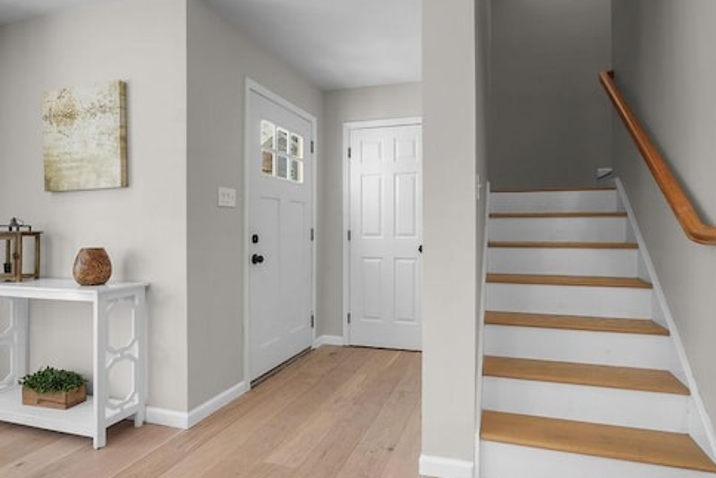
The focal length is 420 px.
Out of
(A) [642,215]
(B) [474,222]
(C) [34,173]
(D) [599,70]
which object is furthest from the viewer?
(D) [599,70]

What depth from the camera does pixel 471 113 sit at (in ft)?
5.63

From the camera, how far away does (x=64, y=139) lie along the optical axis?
257cm

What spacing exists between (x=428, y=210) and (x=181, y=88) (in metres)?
1.53

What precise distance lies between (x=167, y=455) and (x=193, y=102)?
180 cm

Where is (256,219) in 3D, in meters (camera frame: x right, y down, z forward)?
(-0.71, -0.14, 3.05)

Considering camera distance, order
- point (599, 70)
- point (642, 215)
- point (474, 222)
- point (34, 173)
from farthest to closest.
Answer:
point (599, 70)
point (34, 173)
point (642, 215)
point (474, 222)

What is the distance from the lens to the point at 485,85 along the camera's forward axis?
2808 mm

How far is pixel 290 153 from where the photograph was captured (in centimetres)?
349

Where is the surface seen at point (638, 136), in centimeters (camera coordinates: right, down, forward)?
(140, -51, 196)

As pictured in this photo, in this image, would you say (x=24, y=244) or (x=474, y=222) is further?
(x=24, y=244)

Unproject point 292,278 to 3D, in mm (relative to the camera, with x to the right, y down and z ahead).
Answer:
(-532, 324, 3541)

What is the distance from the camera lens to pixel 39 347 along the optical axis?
2.75 metres

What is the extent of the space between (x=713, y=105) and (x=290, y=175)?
9.17ft

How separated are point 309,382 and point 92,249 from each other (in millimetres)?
1599

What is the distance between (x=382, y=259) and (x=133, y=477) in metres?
2.36

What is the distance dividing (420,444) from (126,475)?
1330mm

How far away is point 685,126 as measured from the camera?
1713mm

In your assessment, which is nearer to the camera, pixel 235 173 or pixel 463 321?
pixel 463 321

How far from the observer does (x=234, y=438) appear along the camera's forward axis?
2.26 metres

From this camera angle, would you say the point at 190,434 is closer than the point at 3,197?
Yes

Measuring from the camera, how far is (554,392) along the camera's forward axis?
185cm

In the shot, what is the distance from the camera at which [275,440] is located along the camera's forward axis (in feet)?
7.30
